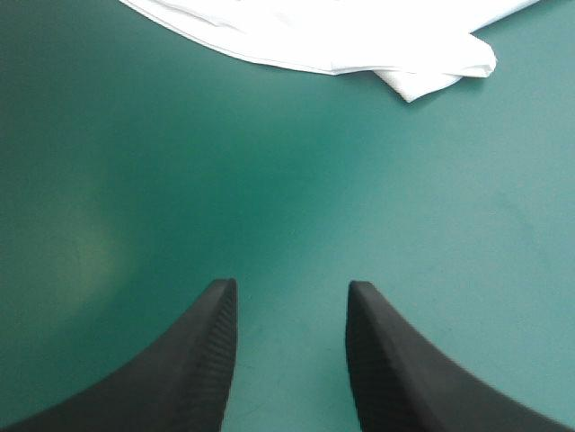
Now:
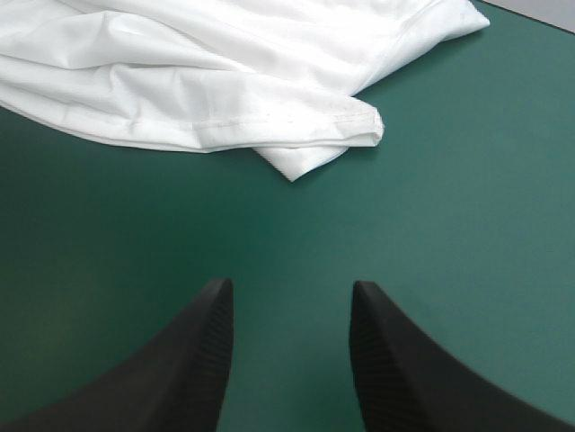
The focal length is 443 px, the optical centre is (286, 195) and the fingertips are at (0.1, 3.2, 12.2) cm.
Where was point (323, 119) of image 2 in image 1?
[442, 51]
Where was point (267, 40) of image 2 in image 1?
out of view
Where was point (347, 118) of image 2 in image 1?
[464, 52]
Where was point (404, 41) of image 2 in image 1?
out of view
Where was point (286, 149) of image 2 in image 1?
[405, 74]
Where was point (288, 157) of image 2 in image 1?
[407, 80]
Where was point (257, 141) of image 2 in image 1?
[380, 65]
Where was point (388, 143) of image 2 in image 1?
[499, 74]
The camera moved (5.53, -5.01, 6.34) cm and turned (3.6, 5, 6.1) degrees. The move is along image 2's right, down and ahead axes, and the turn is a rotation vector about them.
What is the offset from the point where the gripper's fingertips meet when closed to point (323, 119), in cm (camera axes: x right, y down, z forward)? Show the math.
Match in image 1: (442, 51)
Lens distortion: small
Corrected for the turn = (442, 51) rotated by (-3.6, -5, -6.1) degrees = (383, 71)
Shift in x = 383 - 323 = 60 px
Pixels from centre = 383 - 286 = 97 px
Depth = (focal length · move right - pixels from centre · move ahead) / shift = (443 · 5.53 - 97 · 6.34) / 60 = (2449.79 - 614.98) / 60 = 1834.81 / 60 = 30.6 cm
Right of the camera = (x - centre x) · depth / focal length = (323 - 286) · 30.6 / 443 = 2.6 cm
Down from the camera = (y - centre y) · depth / focal length = (119 - 195) · 30.6 / 443 = -5.2 cm
Offset = (right, down, depth) - fingertips = (2.6, -5.2, 30.6) - (0.1, 3.2, 12.2) = (2.5, -8.4, 18.4) cm
Would closing now pinch that exact spot? no
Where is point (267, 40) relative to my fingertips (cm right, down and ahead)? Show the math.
Match in image 1: out of view, so can't triangulate
Estimated depth ≈ 33.6 cm
Right of the camera = (x - centre x) · depth / focal length = (267 - 286) · 33.6 / 443 = -1.4 cm
Down from the camera = (y - centre y) · depth / focal length = (40 - 195) · 33.6 / 443 = -11.8 cm
Offset = (right, down, depth) - fingertips = (-1.4, -11.8, 33.6) - (0.1, 3.2, 12.2) = (-1.5, -15.0, 21.4) cm
Would closing now pinch that exact spot? no
